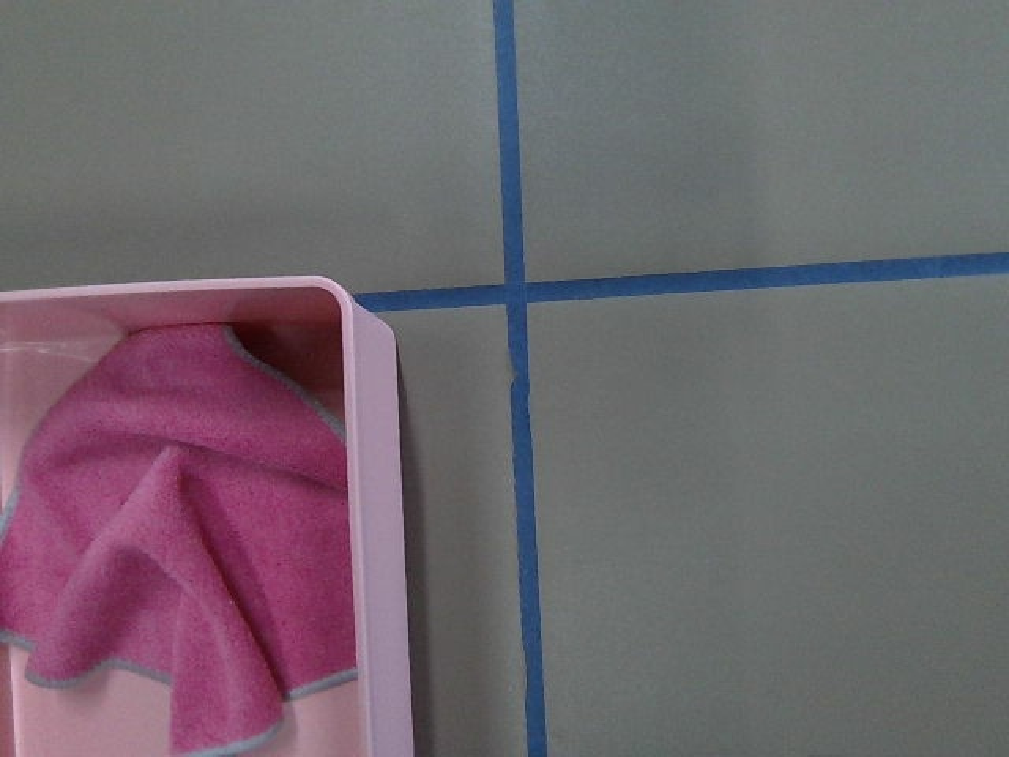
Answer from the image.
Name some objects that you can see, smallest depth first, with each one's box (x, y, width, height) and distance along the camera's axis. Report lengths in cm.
1. pink cloth: [0, 325, 356, 430], 35.8 cm
2. pink plastic bin: [0, 278, 413, 479], 37.8 cm

